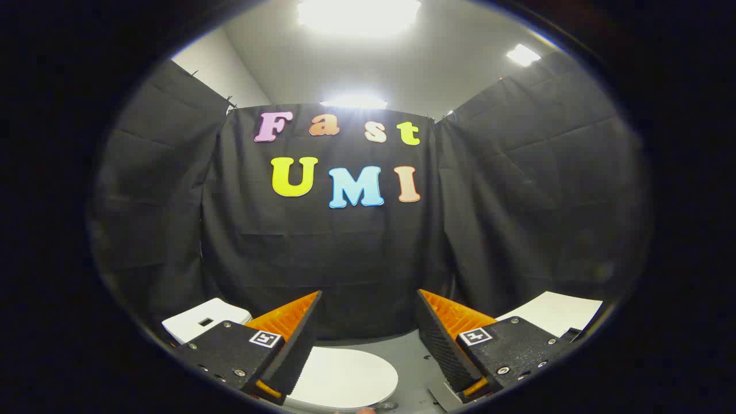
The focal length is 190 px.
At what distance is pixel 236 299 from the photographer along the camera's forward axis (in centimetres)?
87.5

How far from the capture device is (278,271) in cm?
102.3

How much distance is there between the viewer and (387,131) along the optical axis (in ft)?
4.605

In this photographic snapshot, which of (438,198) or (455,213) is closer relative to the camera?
(455,213)

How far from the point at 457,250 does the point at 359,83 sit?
9.354 ft

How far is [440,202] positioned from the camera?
1.318 m

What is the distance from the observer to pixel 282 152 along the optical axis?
3.797 ft

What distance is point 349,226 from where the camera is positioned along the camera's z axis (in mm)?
1206

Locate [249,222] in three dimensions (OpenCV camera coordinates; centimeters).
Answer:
(-79.4, 6.0, 101.2)

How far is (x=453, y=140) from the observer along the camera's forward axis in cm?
128.2

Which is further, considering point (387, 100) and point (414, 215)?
point (387, 100)

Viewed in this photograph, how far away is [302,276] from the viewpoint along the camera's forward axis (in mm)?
1065

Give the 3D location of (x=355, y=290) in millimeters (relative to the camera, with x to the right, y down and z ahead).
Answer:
(-122, 571, 1138)

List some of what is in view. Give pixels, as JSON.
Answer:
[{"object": "lid", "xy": [345, 376]}]

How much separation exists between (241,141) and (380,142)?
107.9 centimetres

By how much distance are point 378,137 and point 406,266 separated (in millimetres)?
1129

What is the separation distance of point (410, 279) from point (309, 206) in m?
0.897
